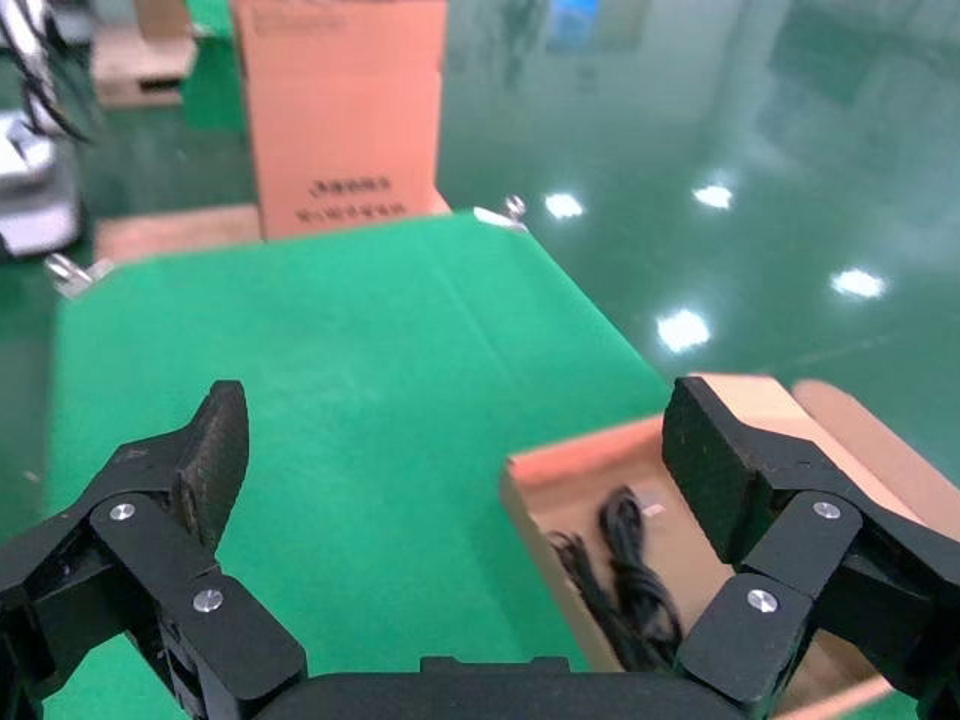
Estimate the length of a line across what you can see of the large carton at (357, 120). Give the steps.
Actual size: about 42.6 cm
Opposite edges: (248, 120), (440, 120)
Size in pixels = 440 - 248 = 192 px
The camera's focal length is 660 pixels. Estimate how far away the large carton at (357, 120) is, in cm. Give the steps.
Distance from the camera = focal length * actual size / size in pixels = 660 * 42.6 / 192 = 146.4 cm
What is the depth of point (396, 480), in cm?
59.1
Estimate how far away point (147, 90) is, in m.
3.206
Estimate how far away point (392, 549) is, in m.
0.539
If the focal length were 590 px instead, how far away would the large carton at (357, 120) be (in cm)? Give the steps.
Distance from the camera = focal length * actual size / size in pixels = 590 * 42.6 / 192 = 130.9 cm
